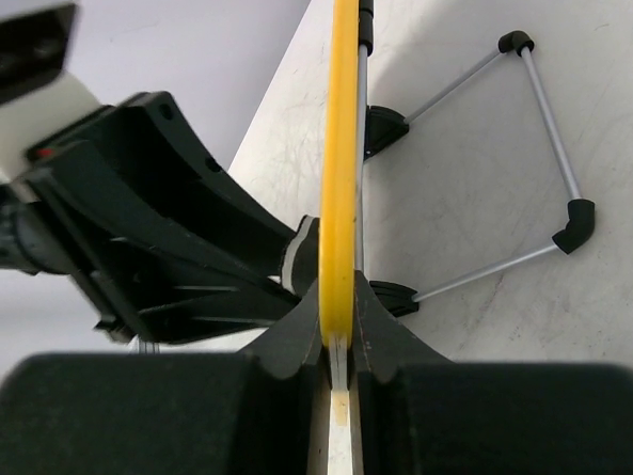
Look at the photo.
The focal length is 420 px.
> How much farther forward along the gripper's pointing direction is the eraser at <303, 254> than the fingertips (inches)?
1.2 inches.
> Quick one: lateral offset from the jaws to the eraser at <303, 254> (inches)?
0.6 inches left.
